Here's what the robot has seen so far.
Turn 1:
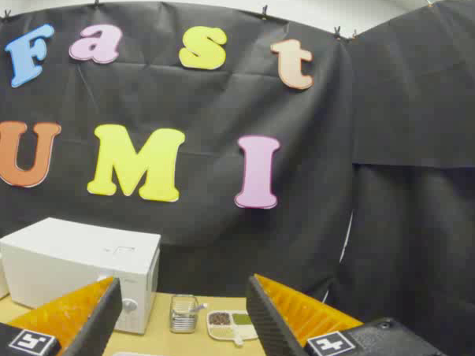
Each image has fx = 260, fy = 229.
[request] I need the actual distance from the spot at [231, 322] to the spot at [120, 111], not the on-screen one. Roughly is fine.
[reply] about 96 centimetres
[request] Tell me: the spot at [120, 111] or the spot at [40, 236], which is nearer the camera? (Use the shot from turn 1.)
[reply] the spot at [40, 236]
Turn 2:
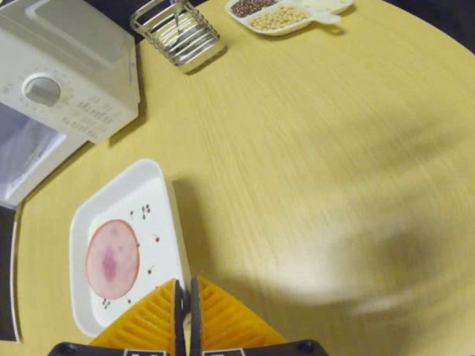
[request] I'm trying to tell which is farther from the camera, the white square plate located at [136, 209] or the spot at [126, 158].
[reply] the spot at [126, 158]
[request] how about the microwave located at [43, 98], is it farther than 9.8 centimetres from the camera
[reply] yep
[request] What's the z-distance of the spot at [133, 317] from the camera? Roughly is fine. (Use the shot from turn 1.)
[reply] about 50 centimetres
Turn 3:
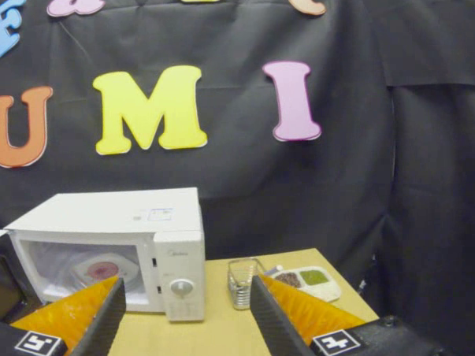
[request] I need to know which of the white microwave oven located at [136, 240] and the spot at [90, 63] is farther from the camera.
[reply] the spot at [90, 63]
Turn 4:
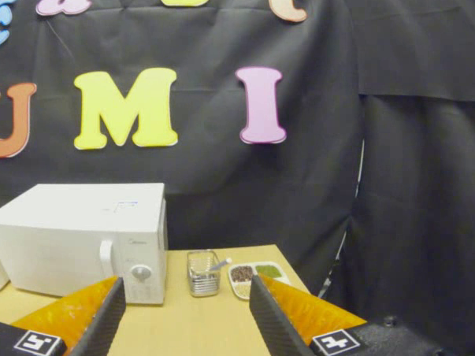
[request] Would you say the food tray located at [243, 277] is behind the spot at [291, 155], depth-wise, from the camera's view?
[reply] nope
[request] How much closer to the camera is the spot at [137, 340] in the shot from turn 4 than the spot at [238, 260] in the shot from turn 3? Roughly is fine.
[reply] 23 centimetres
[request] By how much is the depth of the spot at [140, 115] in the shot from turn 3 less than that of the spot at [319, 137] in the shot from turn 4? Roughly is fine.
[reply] 23 centimetres
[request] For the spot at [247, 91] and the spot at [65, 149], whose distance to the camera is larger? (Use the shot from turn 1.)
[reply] the spot at [247, 91]
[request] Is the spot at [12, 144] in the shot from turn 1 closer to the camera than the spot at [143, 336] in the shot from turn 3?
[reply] nope
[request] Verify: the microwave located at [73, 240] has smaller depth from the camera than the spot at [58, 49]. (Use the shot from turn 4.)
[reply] yep
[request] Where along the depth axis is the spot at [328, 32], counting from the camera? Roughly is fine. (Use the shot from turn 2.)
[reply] about 24 centimetres
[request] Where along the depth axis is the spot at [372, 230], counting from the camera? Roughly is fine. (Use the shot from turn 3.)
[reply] about 101 centimetres
